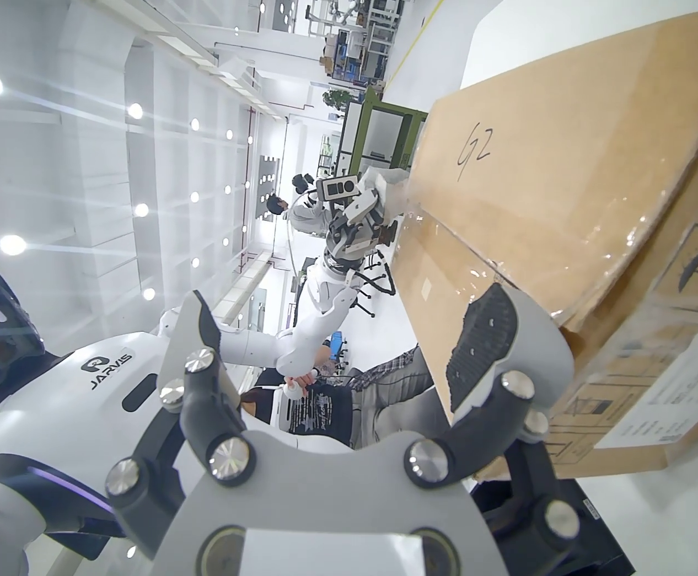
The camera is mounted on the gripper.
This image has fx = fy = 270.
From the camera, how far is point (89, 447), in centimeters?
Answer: I'd estimate 29.6 cm.
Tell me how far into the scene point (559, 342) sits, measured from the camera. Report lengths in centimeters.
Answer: Its depth is about 7.1 cm.
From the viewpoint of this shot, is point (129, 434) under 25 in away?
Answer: yes
